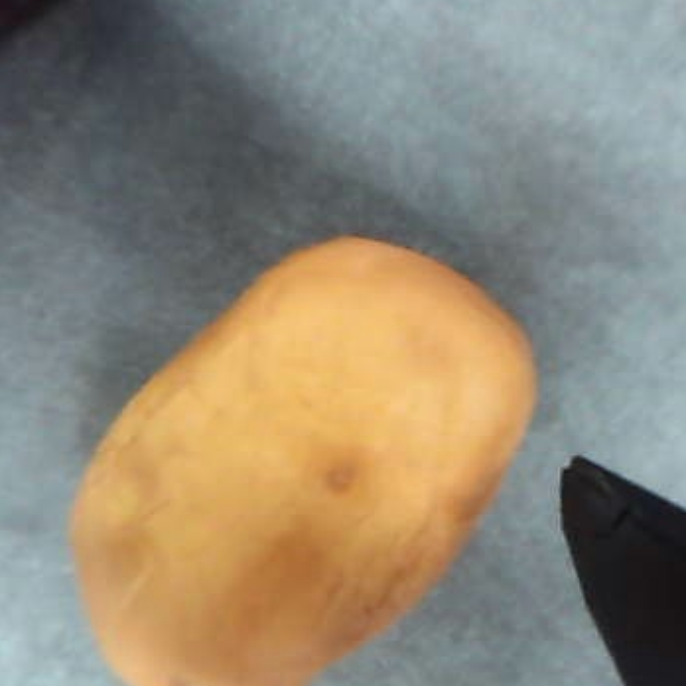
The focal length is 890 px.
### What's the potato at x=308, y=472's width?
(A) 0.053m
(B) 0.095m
A

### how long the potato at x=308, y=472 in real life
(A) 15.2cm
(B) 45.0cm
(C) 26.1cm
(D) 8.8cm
D

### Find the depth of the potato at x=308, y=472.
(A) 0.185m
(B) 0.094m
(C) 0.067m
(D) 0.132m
D

